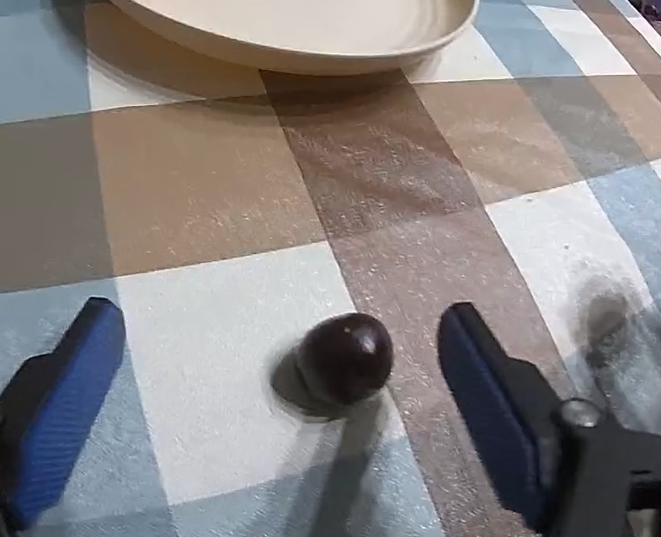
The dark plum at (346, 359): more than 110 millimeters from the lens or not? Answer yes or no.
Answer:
yes
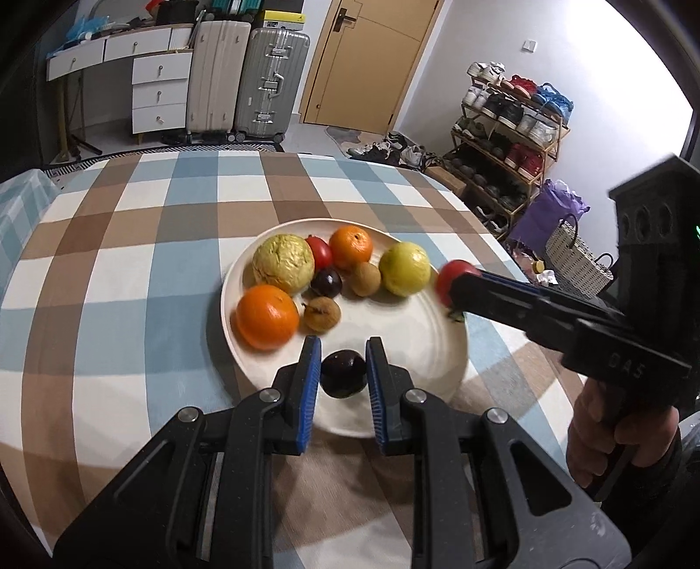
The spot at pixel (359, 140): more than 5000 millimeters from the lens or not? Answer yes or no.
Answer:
no
